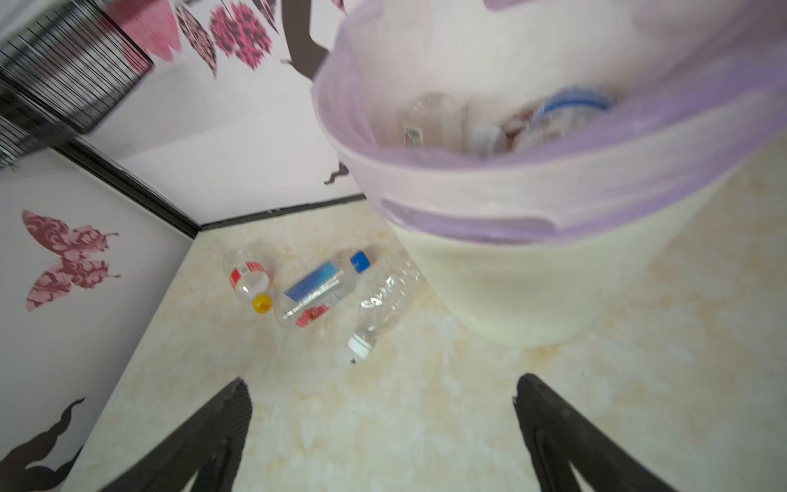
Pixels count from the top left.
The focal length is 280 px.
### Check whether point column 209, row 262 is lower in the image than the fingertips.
no

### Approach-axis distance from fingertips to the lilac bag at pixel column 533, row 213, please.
45 millimetres

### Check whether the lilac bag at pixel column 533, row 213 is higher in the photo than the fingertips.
yes

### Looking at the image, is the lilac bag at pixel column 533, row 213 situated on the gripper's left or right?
right

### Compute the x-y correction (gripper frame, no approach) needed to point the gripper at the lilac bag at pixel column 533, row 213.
right by 62 millimetres, then up by 44 millimetres

